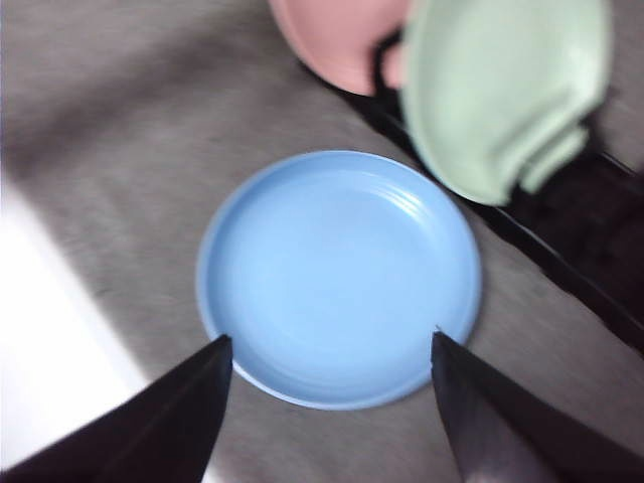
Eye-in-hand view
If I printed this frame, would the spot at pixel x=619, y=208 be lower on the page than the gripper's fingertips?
no

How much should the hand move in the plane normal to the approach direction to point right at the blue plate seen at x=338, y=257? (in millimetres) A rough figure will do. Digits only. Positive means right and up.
6, -67

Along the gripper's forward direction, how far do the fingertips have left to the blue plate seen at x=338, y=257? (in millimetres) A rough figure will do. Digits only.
218

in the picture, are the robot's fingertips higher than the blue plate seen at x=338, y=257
no

